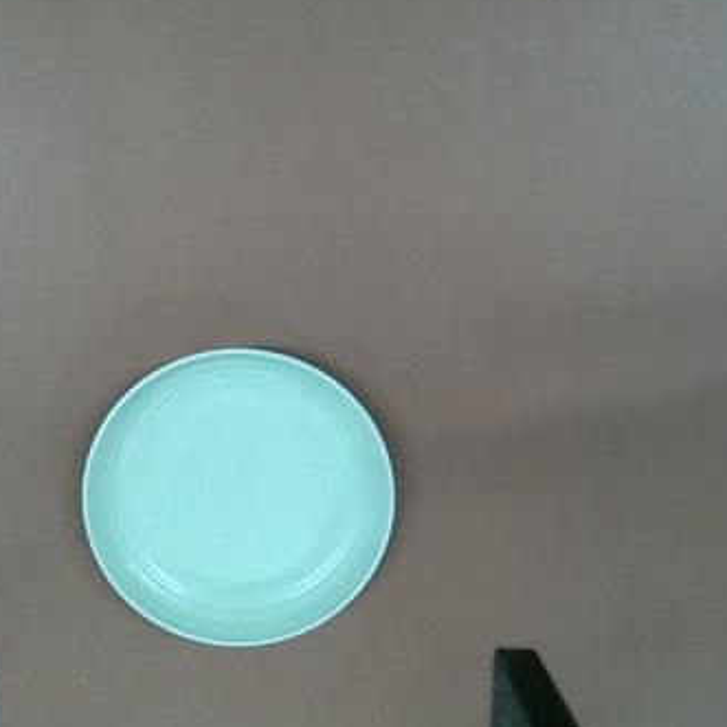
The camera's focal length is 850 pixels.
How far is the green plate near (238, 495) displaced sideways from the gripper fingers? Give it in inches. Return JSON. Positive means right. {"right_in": -1.2}
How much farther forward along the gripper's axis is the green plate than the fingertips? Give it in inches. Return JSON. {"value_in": 15.4}
